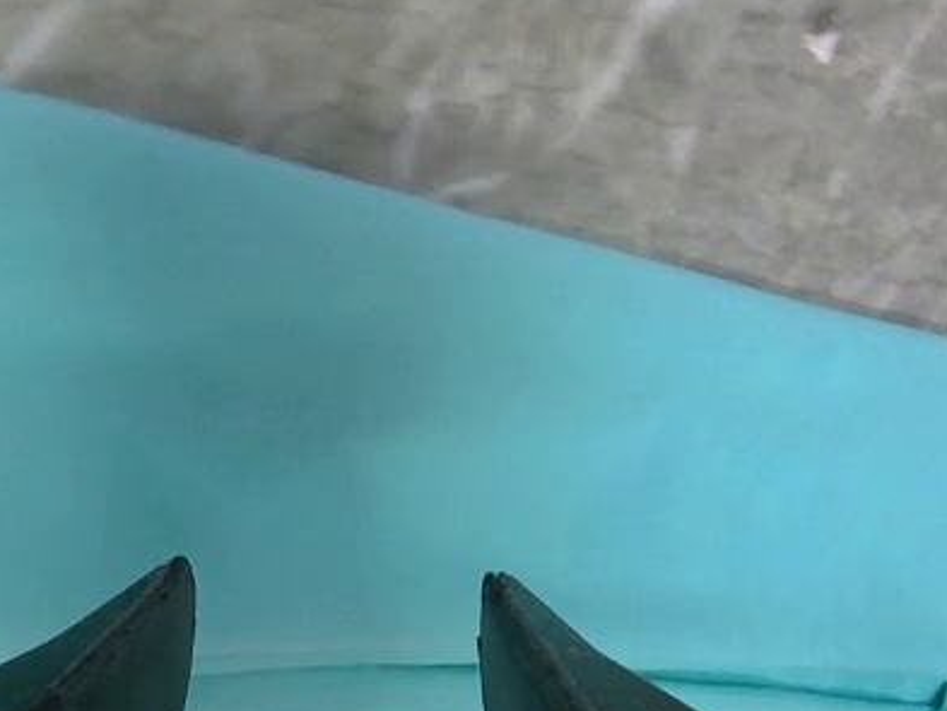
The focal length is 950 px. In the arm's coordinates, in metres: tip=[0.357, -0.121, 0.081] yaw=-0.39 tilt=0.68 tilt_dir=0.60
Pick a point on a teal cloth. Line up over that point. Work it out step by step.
Teal cloth: pixel (83, 345)
Spot straight below the gripper: (221, 465)
Error right in the image: about -0.028 m
Error up in the image: about 0.029 m
Image right, in the arm's axes = (cos(yaw), sin(yaw)) = (cos(-0.39), sin(-0.39)) = (0.925, -0.380)
Image up, in the arm's axes = (-sin(yaw), cos(yaw)) = (0.380, 0.925)
Move = error right * image right + error up * image up = -0.028 * (0.925, -0.380) + 0.029 * (0.380, 0.925) = (-0.015, 0.037) m
Target = tip + move = (0.357, -0.121) + (-0.015, 0.037) = (0.342, -0.084) m
Length of the move = sqrt((-0.015)^2 + 0.037^2) = 0.040 m
Lined up before moving (within 0.02 m)? 0.040 >= 0.02, so no
